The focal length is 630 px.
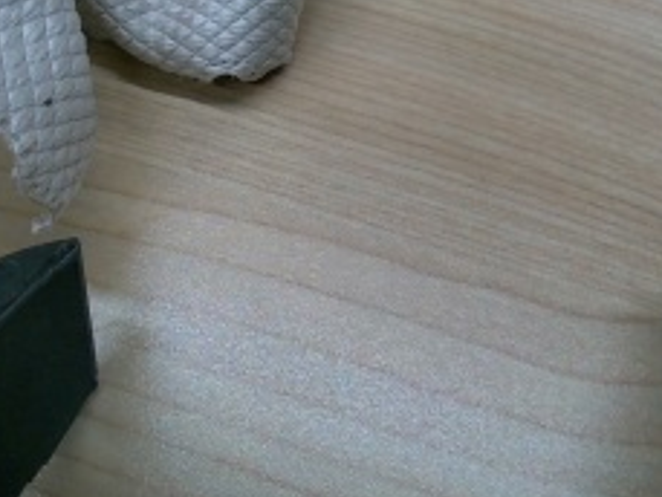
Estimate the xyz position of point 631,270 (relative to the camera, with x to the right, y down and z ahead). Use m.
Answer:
(0.049, 0.003, 0.102)

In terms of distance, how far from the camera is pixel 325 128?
11.5cm

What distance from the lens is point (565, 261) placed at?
10.3cm

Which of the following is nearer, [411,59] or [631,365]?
[631,365]

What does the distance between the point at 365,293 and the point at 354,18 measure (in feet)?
0.193

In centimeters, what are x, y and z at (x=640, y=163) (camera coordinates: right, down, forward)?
(5.5, -1.5, 11.1)

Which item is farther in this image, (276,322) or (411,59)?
(411,59)

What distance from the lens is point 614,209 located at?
10.7 centimetres

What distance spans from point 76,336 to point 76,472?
25 mm

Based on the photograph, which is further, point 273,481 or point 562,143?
point 562,143

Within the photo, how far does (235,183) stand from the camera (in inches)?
4.33

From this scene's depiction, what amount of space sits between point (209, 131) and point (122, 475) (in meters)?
0.059

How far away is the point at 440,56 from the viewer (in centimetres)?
12.1

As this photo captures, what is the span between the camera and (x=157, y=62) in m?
0.115

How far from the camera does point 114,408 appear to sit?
0.095 m

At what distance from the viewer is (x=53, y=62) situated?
89mm

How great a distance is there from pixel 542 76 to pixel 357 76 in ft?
0.117

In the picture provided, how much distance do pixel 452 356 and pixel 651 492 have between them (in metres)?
0.033

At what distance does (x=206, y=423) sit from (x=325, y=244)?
34 millimetres

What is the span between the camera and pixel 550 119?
0.115m

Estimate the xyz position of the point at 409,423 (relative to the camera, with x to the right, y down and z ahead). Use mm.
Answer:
(12, 26, 93)
